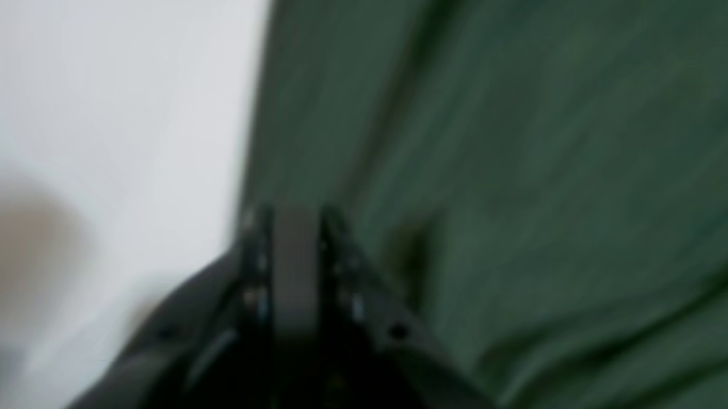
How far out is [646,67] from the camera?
202mm

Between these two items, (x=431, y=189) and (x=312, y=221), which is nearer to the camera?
(x=312, y=221)

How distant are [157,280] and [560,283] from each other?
0.419ft

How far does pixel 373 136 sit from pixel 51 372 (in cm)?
12.3

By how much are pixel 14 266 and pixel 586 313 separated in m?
0.18

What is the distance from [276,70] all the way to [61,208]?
0.08m

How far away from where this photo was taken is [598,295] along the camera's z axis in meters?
0.20

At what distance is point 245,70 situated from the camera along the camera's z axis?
0.571 ft

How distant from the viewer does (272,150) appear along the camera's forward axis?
0.18 metres

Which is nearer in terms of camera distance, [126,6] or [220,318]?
[220,318]

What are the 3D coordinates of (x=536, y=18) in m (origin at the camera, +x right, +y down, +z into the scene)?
(0.052, -0.056, 0.194)

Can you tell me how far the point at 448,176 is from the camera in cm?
18.8

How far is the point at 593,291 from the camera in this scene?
195mm

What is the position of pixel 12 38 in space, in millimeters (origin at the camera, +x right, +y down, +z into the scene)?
(-101, -48, 160)

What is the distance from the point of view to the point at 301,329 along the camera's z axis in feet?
0.31

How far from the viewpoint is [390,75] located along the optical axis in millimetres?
184

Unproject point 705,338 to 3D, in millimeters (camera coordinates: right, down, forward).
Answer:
(113, 46, 205)

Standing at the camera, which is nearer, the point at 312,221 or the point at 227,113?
the point at 312,221

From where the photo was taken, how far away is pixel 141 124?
168 millimetres

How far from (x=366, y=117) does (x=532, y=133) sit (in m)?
0.05

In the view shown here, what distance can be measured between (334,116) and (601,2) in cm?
9.1
